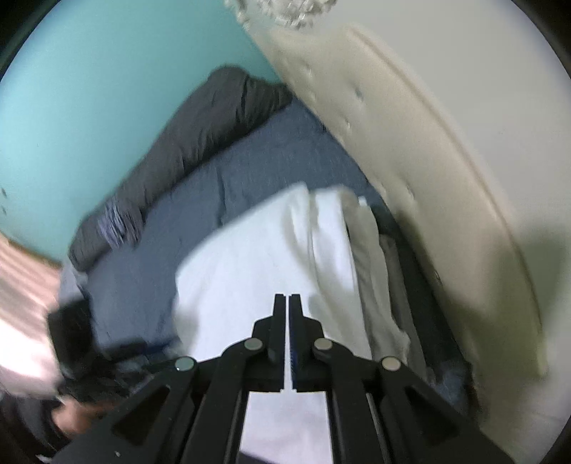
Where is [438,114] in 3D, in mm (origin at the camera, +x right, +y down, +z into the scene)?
(127, -110, 131)

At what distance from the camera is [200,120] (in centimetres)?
79.5

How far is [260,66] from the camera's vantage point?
84.1cm

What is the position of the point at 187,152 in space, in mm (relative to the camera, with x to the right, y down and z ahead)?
(-438, -406, 843)

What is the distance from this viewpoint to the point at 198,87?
2.502ft

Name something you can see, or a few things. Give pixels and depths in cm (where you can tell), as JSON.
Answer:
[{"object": "teal wall", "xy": [106, 89]}, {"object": "dark grey duvet", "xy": [200, 135], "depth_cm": 81.0}, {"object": "white garment", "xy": [249, 268]}]

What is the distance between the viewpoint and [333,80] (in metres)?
0.282

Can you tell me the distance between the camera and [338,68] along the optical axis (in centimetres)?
23.2

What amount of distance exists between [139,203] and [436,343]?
1.223 meters

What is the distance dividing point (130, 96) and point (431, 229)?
130.1 cm

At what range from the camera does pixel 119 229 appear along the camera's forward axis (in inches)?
36.84

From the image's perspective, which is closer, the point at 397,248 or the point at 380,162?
the point at 380,162

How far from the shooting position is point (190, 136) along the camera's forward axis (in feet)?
2.683

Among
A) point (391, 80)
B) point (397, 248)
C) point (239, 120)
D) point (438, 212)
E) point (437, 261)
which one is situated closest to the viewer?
point (391, 80)

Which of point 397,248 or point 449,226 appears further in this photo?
point 397,248

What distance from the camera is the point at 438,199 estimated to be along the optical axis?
18.7 centimetres

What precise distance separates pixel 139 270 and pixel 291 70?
93.9cm

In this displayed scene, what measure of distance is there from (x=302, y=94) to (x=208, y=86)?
50.2cm
